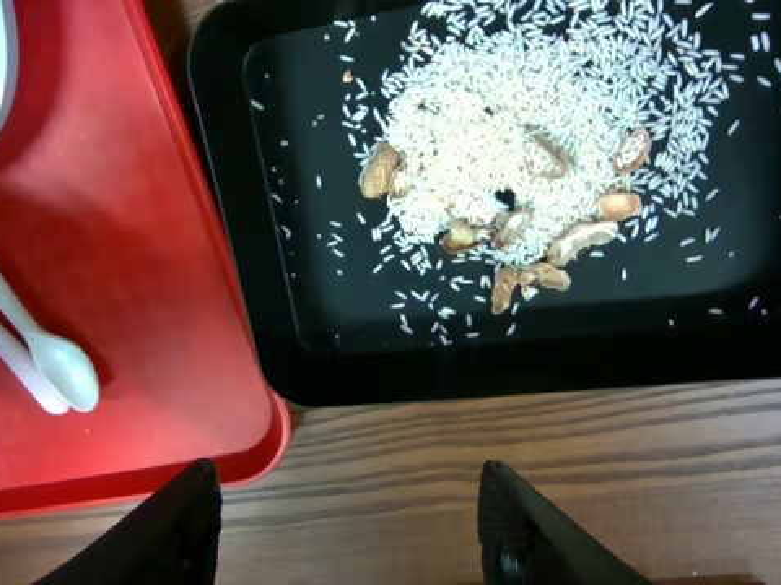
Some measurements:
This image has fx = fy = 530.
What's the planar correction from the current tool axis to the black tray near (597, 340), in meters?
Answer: right by 0.126 meters / down by 0.062 meters
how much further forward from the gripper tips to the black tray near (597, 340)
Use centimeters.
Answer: 16.1 centimeters
